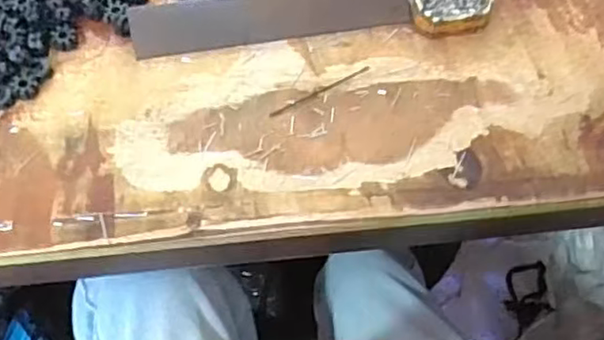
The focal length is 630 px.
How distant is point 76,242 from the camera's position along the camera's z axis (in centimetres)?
42.0

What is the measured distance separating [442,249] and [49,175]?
96.4cm

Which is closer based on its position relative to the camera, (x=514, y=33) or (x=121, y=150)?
(x=121, y=150)

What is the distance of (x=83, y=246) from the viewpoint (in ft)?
1.374

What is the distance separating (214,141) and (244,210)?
6.4cm

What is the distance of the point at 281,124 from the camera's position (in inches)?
18.48

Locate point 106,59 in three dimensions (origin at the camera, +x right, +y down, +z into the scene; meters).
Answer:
(-0.155, -0.086, 0.507)

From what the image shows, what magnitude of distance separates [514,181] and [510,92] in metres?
0.078

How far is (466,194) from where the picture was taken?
0.428 m

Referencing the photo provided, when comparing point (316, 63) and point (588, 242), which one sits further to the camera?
point (588, 242)

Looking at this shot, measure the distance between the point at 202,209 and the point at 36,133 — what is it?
144 mm

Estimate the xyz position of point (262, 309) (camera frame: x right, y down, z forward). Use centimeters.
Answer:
(-8.3, 29.2, 129.5)

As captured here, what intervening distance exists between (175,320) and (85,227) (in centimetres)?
9.8

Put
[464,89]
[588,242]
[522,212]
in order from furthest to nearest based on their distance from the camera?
[588,242]
[464,89]
[522,212]

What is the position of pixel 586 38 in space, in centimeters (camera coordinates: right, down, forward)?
(22.1, -10.1, 50.0)

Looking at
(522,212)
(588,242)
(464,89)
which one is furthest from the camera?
(588,242)

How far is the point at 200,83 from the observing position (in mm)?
490

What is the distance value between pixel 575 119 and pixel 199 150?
27.4 centimetres

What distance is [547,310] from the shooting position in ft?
3.899

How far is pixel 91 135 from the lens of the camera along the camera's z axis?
0.467 meters

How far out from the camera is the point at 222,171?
0.447 meters

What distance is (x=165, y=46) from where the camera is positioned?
506 millimetres
